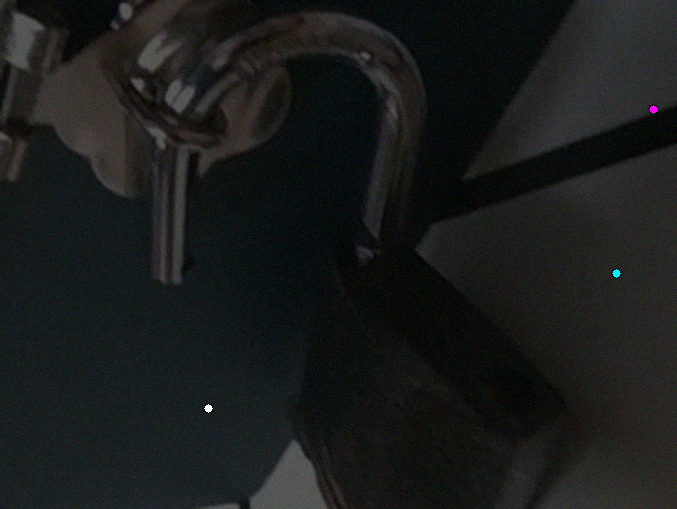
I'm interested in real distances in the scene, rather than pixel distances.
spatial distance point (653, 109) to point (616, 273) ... 17 mm
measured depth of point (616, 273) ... 100 mm
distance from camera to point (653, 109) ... 97 mm
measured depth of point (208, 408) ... 131 mm
